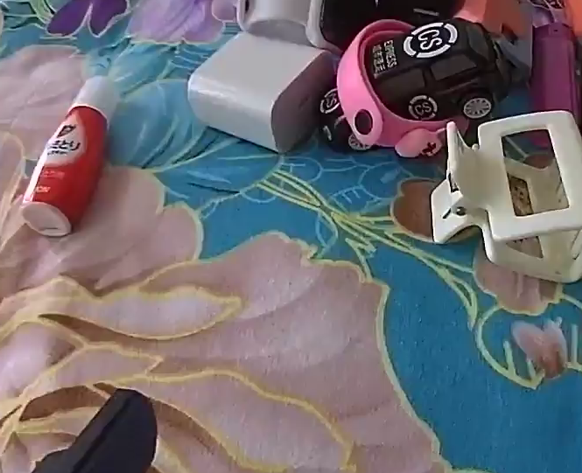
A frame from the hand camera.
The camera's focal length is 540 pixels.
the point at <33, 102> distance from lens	0.25 m.
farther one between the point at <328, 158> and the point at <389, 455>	The point at <328, 158>.
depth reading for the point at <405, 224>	0.17 m.
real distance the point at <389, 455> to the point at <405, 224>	0.07 m.
